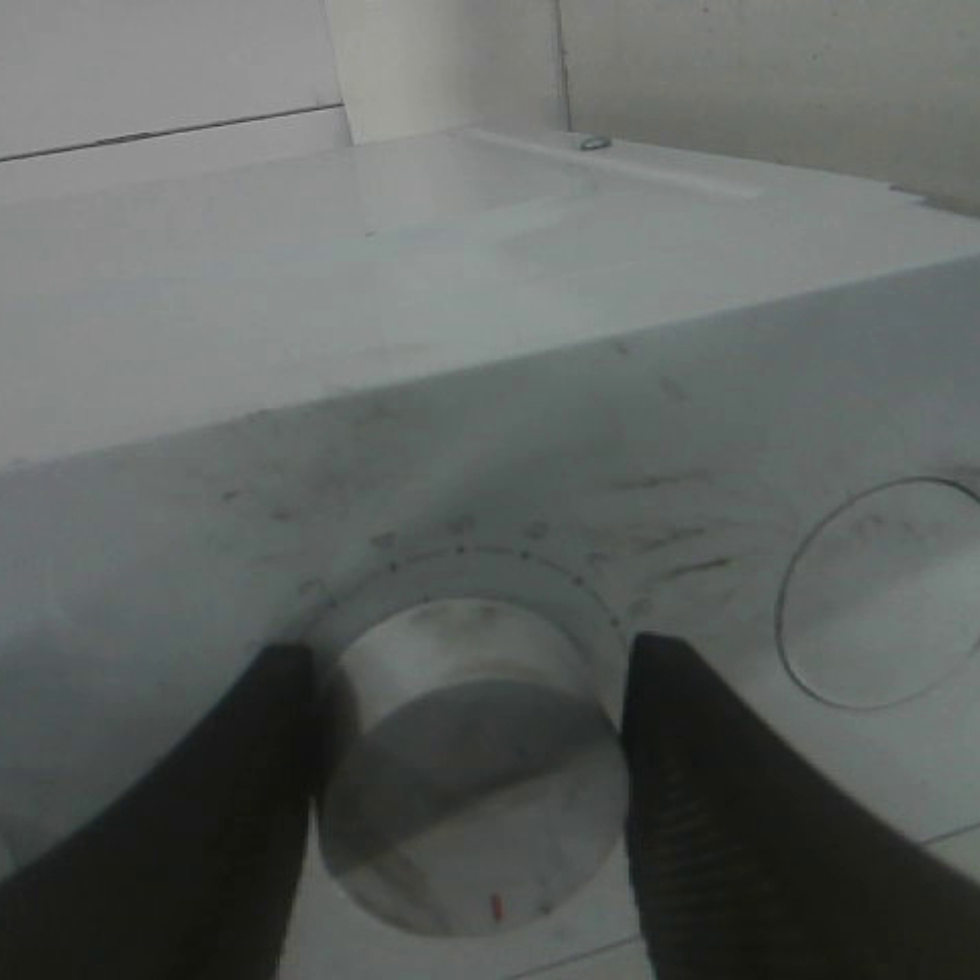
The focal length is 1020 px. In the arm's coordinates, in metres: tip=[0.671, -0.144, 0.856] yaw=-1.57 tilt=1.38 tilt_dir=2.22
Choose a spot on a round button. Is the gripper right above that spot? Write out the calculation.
Round button: at (893, 591)
Spot straight below the gripper: (465, 716)
Gap right in the image ~ -0.006 m (as if seen from straight overhead; perspective puts the point's pixel right of the landing spot)
Gap up in the image ~ -0.009 m (as if seen from straight overhead; perspective puts the point's pixel above the landing spot)
Image right, in the arm's axes = (cos(yaw), sin(yaw)) = (cos(-1.57), sin(-1.57)) = (0.001, -1.000)
Image up, in the arm's axes = (-sin(yaw), cos(yaw)) = (1.000, 0.001)
Move = gap right * image right + gap up * image up = -0.006 * (0.001, -1.000) + (-0.009) * (1.000, 0.001) = (-0.009, 0.006) m
Target = tip + move = (0.671, -0.144) + (-0.009, 0.006) = (0.662, -0.138) m
Distance to move = sqrt((-0.009)**2 + 0.006**2) = 0.011 m
Lined up (within 0.02 m)? 0.011 < 0.02, so yes
